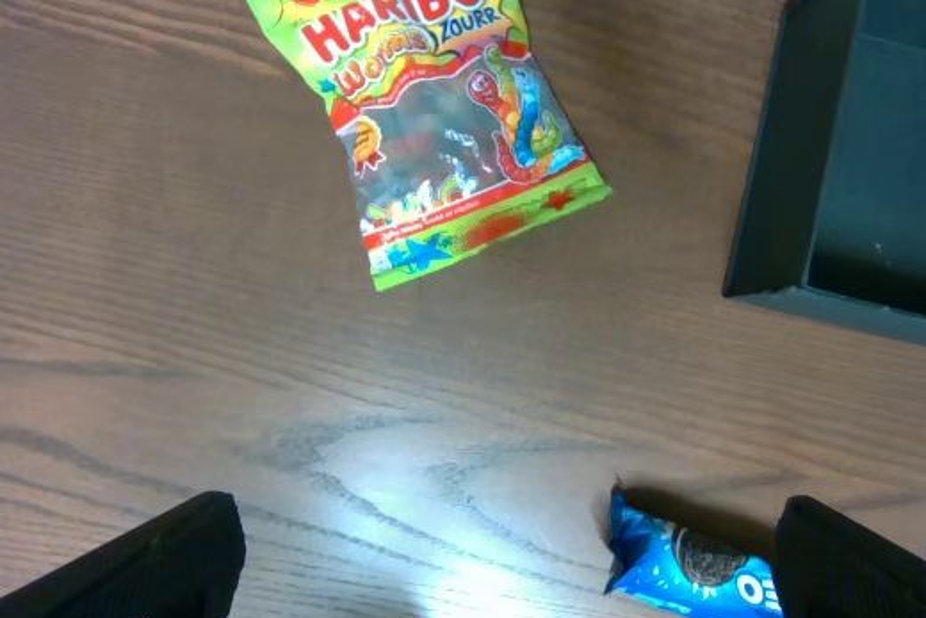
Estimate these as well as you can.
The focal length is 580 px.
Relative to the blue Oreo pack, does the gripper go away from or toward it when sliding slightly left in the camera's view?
away from
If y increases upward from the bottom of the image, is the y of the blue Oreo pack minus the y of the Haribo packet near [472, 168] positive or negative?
negative
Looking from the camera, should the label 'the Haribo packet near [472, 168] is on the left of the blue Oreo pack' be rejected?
no
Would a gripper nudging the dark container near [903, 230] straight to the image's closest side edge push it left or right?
right
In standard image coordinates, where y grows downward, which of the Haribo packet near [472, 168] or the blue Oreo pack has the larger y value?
the blue Oreo pack
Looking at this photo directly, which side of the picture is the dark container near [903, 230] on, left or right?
right
